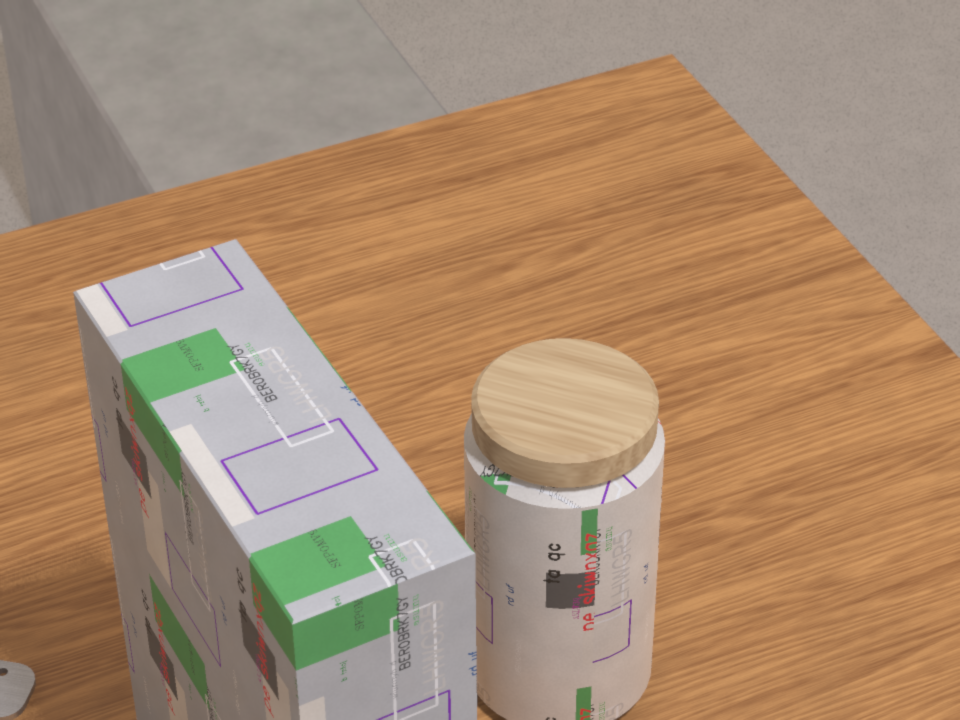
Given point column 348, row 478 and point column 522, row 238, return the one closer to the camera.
Point column 348, row 478 sits closer.
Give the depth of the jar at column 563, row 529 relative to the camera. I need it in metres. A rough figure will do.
The depth is 0.81 meters.
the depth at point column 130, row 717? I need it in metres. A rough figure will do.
It's about 0.89 meters away.
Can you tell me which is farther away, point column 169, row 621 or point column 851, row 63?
Point column 851, row 63 is the more distant one.
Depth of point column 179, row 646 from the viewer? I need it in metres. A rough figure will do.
It's roughly 0.76 meters from the lens.
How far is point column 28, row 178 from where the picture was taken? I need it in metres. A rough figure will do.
Approximately 2.56 meters.
